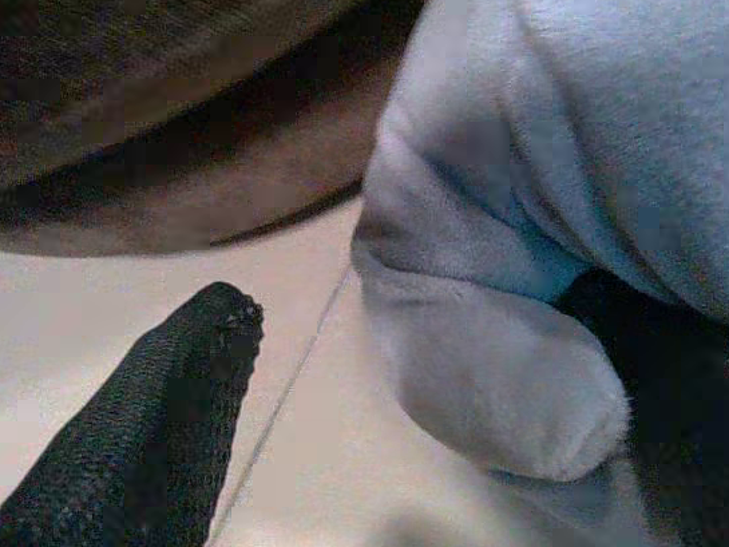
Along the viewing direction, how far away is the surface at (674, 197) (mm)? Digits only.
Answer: 64
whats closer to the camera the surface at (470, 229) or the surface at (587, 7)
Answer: surface at (587, 7)
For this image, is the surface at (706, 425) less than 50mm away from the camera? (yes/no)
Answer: No
